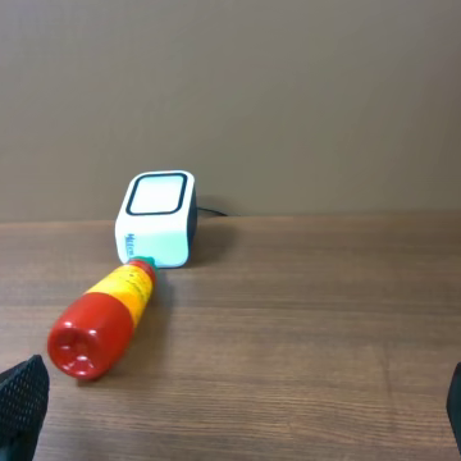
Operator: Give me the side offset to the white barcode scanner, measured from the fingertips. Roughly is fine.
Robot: 11 cm to the left
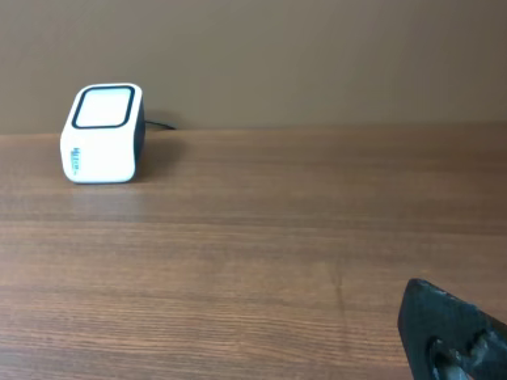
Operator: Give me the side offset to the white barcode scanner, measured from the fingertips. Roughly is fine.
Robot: 11 cm to the left
